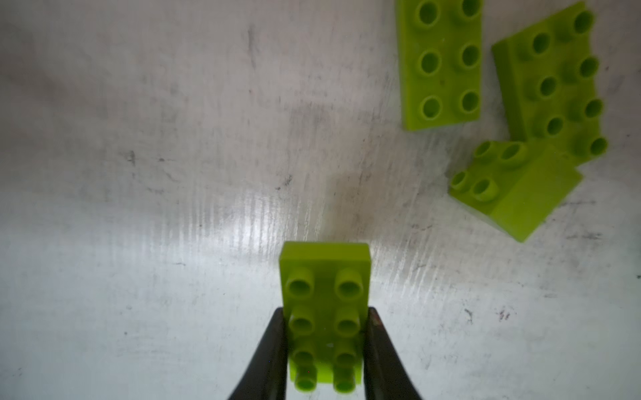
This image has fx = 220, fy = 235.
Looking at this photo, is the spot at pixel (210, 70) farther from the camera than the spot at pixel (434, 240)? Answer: no
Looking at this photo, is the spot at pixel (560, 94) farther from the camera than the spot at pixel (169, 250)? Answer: no
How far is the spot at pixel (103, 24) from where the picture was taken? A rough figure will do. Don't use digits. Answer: ten centimetres
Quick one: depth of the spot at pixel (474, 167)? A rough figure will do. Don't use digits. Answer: eleven centimetres
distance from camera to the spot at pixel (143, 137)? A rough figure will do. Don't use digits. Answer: eleven centimetres
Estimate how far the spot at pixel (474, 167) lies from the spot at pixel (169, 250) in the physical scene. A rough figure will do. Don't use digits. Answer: seventeen centimetres
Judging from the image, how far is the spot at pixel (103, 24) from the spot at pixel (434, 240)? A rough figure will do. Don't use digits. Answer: nineteen centimetres
